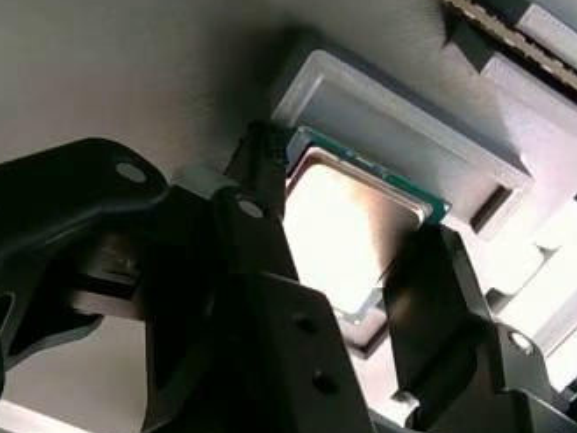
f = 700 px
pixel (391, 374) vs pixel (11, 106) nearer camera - Pixel (11, 106)
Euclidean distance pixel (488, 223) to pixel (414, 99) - 0.032 meters
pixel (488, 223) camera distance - 0.156 meters
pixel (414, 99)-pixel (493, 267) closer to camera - Pixel (414, 99)
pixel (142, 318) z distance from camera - 0.111 meters
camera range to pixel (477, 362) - 0.119 meters
